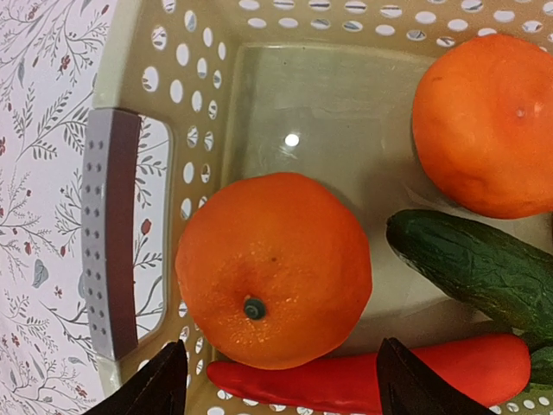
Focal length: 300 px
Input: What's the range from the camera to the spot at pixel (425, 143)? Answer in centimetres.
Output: approx. 10.1 cm
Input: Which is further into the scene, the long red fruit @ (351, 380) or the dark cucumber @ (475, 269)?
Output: the long red fruit
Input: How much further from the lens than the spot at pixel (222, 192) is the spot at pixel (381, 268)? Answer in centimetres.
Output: approx. 3.7 cm
